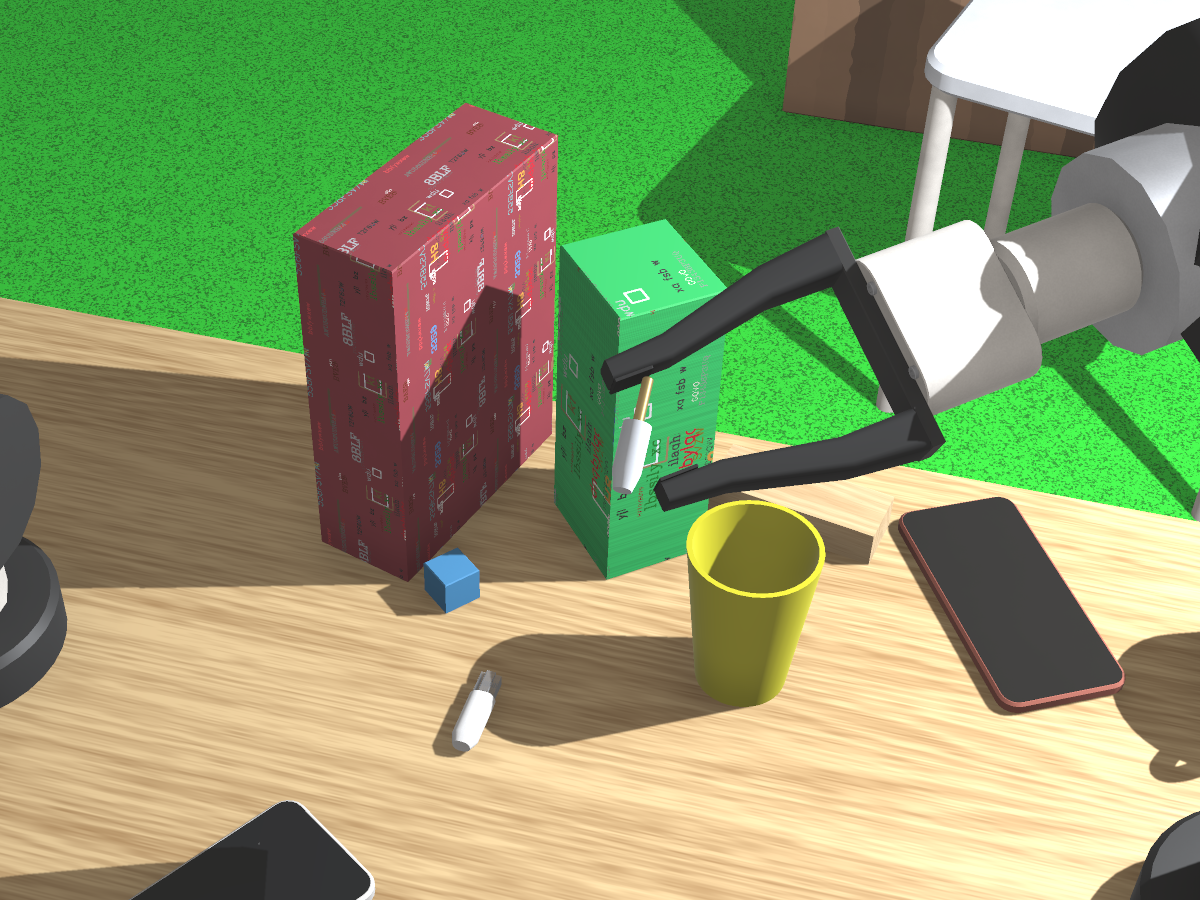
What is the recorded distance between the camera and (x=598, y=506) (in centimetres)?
103.2

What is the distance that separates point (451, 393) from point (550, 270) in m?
0.106

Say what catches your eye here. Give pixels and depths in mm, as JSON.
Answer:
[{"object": "plug", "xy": [476, 711], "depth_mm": 961}, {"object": "cup", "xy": [747, 624], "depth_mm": 930}]

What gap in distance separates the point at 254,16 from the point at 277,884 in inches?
85.03

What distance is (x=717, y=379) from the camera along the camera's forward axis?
989mm

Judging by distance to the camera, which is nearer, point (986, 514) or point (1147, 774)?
point (1147, 774)

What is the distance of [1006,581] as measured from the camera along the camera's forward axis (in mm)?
1053

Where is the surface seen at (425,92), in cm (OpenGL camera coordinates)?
(-25.8, 52.8, -265.5)

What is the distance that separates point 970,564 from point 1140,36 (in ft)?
3.400

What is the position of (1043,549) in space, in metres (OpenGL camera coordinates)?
(0.265, -0.059, -1.075)

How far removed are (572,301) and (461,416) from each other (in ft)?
0.329

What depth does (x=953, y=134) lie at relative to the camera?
102.34 inches

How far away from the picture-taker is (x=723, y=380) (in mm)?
2172

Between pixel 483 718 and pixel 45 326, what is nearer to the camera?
pixel 483 718

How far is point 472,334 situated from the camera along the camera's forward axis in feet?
3.288

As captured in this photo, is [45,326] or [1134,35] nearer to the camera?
[45,326]

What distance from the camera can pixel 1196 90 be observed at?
2.195 feet

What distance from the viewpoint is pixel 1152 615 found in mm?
1048
